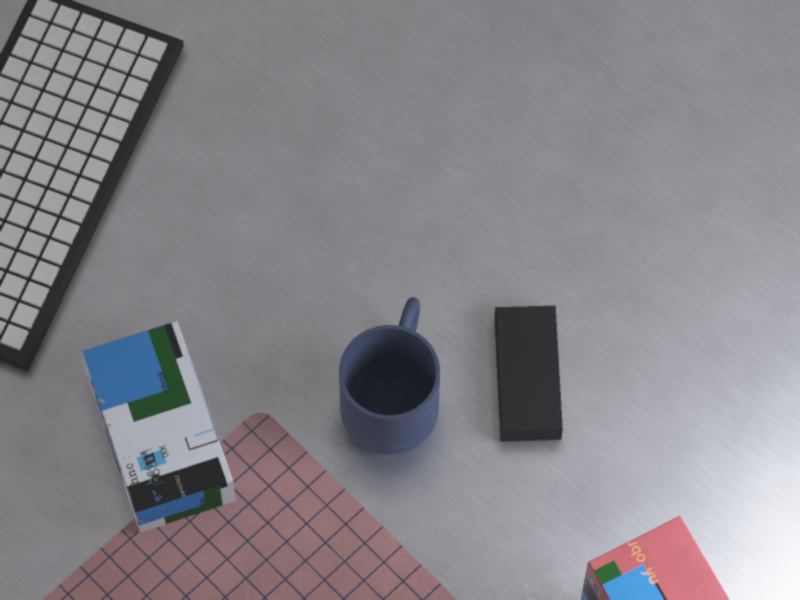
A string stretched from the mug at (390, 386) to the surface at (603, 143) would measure 0.27 metres.
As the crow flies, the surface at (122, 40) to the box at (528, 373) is 0.43 metres.
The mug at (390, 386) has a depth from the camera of 2.39 metres.
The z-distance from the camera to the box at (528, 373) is 2.37 metres.
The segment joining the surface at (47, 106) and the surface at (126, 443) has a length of 0.30 metres.
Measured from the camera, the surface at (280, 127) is 2.48 metres away.
